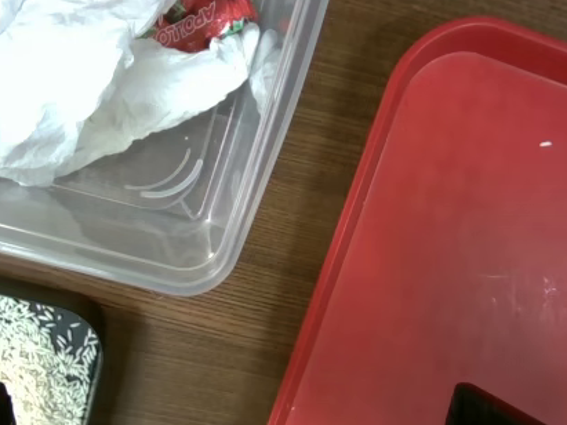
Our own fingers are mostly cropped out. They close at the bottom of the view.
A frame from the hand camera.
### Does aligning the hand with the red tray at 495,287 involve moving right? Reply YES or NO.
YES

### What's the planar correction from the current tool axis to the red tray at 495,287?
right: 6 inches and down: 3 inches

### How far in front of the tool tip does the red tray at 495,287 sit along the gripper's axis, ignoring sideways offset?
6 inches

